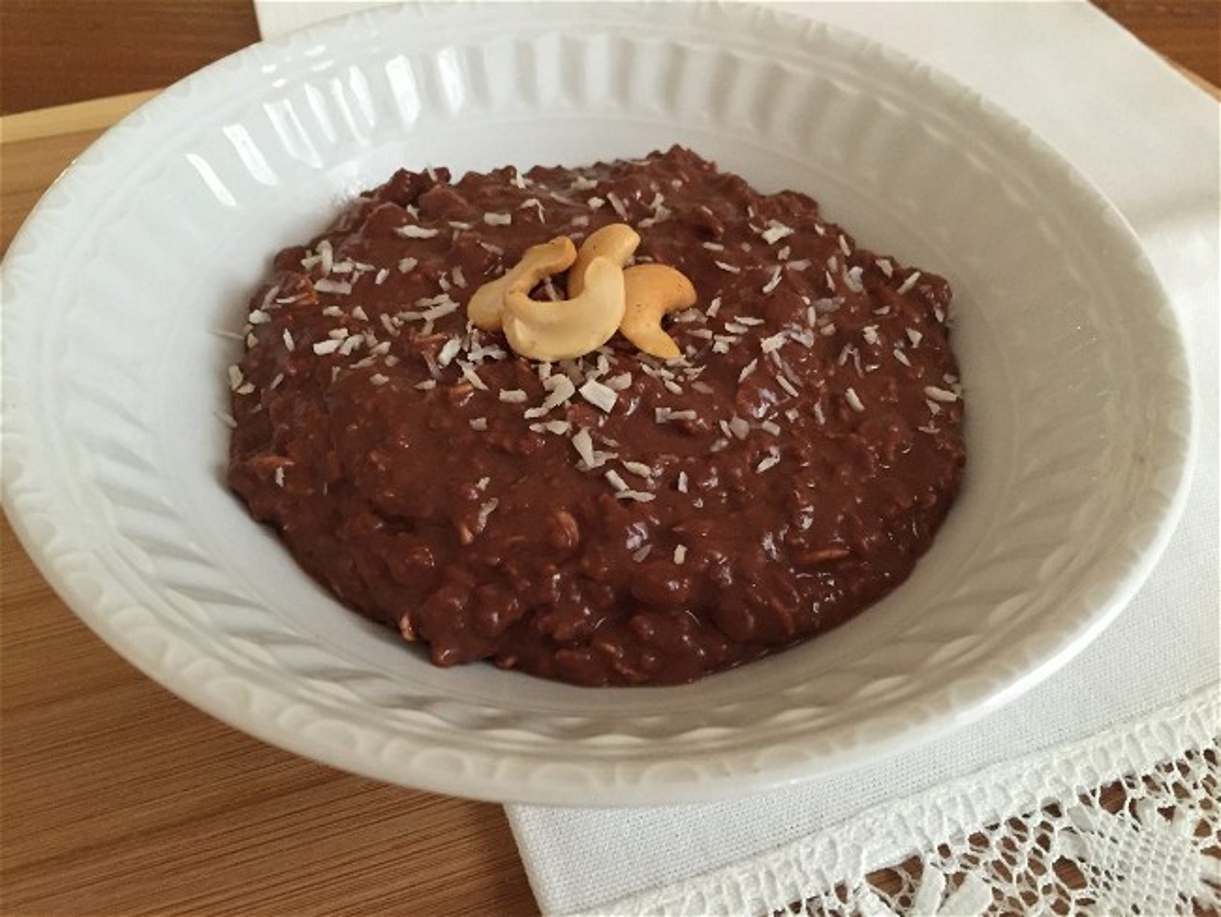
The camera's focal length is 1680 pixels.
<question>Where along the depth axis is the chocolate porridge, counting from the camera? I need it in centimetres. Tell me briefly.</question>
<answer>About 30.8 cm from the camera.</answer>
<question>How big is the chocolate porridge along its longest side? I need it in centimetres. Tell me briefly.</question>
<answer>I make the chocolate porridge about 13.6 cm.</answer>
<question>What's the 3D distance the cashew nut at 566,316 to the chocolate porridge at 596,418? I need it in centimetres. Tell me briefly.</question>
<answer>Just about 2.2 cm.</answer>
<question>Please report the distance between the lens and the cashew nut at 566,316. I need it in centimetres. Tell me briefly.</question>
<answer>Roughly 31.6 cm.</answer>
